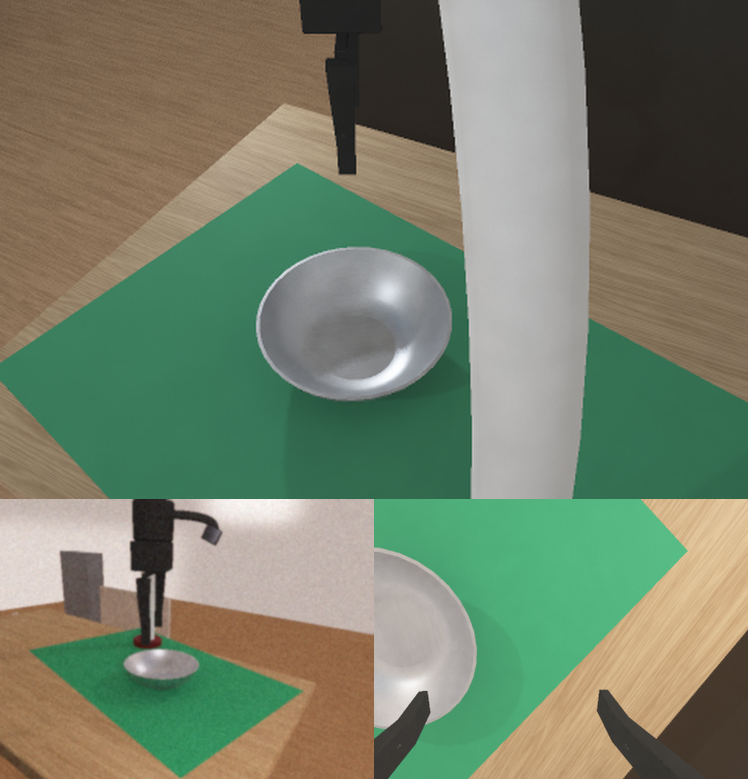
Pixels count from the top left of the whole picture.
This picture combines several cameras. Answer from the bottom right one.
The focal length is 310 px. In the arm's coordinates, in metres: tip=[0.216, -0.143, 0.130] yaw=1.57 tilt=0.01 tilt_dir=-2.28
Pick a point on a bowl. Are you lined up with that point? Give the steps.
Bowl: at (378, 636)
Spot straight below the gripper: (514, 630)
Offset right in the image ≈ -0.140 m
Offset up in the image ≈ -0.004 m
Image right, in the arm's axes = (cos(yaw), sin(yaw)) = (cos(1.57), sin(1.57)) = (0.001, 1.000)
Image up, in the arm's axes = (-sin(yaw), cos(yaw)) = (-1.000, 0.001)
Move = offset right × image right + offset up × image up = -0.140 × (0.001, 1.000) + (-0.004) × (-1.000, 0.001) = (0.004, -0.140) m
Target = tip + move = (0.216, -0.143) + (0.004, -0.140) = (0.220, -0.283) m
Length of the move = √(0.004² + (-0.140)²) = 0.140 m
Lined up (within 0.02 m)? 0.140 ≥ 0.02, so no
